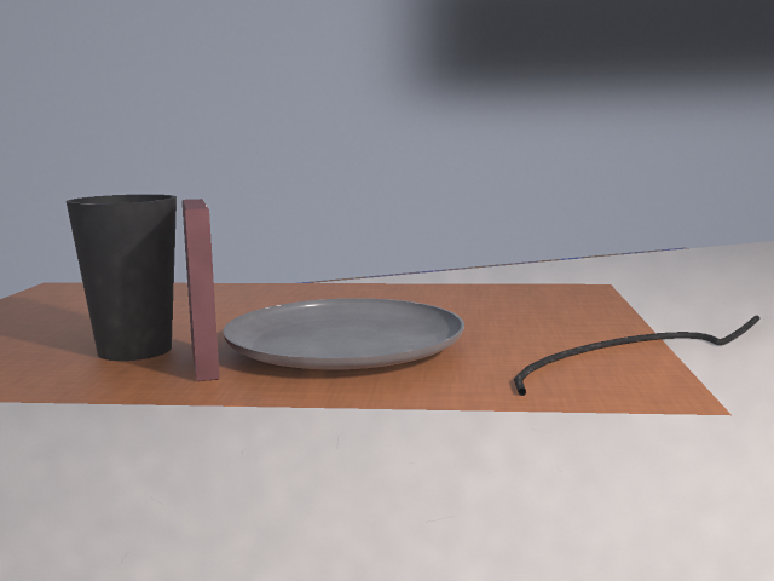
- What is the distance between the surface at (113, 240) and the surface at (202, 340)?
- 97 mm.
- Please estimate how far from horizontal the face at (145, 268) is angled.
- 84 degrees.
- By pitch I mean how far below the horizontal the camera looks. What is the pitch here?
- 12 degrees.
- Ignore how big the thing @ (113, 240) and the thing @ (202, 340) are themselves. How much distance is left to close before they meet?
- 6 mm.
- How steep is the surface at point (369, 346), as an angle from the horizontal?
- 0 degrees.
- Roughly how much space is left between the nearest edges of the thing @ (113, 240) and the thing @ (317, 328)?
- 39 mm.
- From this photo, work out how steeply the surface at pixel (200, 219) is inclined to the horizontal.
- 90 degrees.
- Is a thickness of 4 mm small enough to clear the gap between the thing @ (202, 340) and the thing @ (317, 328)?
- Yes.
